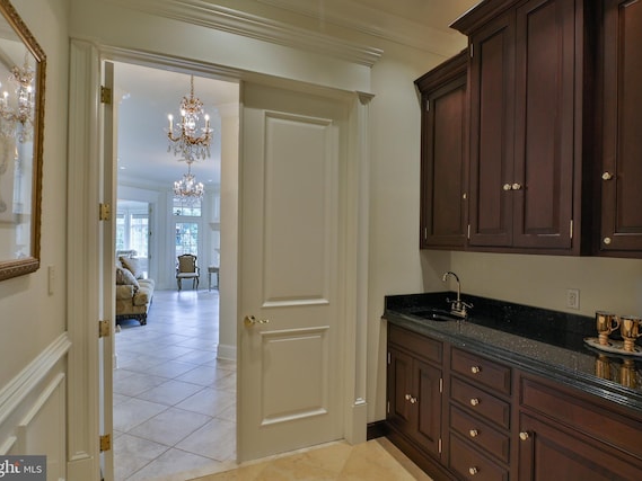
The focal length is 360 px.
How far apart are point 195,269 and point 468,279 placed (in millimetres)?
8425

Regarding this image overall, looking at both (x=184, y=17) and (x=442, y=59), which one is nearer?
(x=184, y=17)

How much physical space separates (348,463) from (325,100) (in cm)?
237

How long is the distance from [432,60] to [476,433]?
2.51 metres

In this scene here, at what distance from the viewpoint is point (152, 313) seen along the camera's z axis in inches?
271

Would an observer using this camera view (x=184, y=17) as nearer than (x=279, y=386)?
Yes

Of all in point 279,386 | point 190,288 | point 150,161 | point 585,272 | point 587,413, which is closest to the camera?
point 587,413

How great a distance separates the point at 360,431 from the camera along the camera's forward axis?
2484 mm

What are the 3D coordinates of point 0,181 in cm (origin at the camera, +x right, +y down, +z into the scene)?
(-95, -17, 110)

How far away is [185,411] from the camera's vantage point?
298cm

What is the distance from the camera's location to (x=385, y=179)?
255cm

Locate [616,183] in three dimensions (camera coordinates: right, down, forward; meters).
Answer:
(1.22, -0.24, 1.46)

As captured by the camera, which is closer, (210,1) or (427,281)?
(210,1)

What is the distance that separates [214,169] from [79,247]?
6439 mm

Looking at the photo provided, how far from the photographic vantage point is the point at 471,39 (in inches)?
83.5

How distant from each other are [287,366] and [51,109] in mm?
1859

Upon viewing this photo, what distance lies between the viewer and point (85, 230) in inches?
73.9

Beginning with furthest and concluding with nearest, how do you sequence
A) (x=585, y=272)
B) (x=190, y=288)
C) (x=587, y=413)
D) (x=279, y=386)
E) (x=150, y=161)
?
(x=190, y=288)
(x=150, y=161)
(x=279, y=386)
(x=585, y=272)
(x=587, y=413)

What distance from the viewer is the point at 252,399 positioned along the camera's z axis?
89.8 inches

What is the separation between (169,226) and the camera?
9.89m

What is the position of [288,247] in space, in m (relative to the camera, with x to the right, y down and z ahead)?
(-0.21, 0.04, 2.37)

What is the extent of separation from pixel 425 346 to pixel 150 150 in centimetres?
595

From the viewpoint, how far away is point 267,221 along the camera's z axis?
91.1 inches
